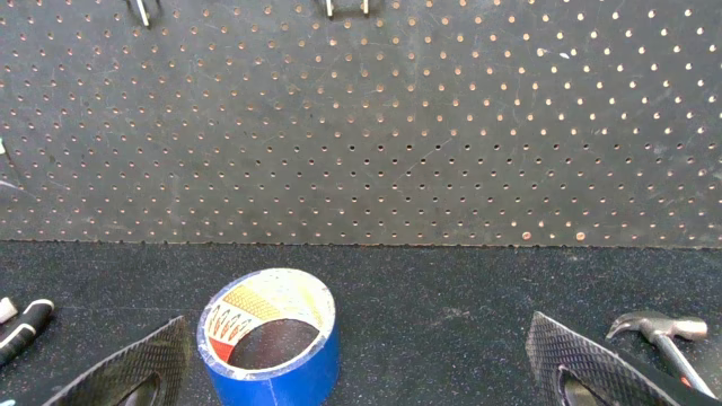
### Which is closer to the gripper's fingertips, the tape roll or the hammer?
tape roll

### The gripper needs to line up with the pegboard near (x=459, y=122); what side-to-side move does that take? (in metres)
0.082 to the right

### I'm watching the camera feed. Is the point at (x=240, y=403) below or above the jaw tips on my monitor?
below

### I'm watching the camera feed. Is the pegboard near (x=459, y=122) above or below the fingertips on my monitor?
above

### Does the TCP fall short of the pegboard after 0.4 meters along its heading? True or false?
false

